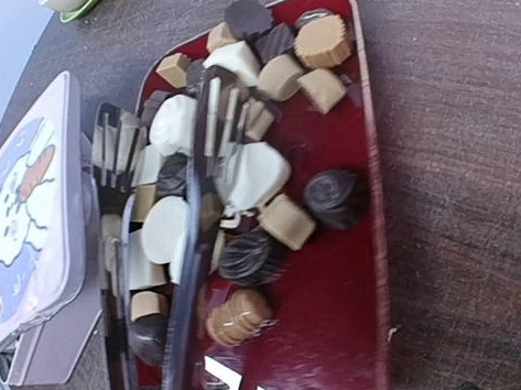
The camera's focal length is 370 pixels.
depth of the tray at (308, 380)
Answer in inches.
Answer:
Looks like 6.2 inches.
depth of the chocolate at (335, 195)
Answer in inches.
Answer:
Looks like 6.2 inches.
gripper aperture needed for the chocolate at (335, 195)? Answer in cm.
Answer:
2.8 centimeters or so.
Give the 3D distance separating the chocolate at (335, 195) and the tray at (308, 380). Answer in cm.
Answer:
Straight line: 8.4 centimeters.
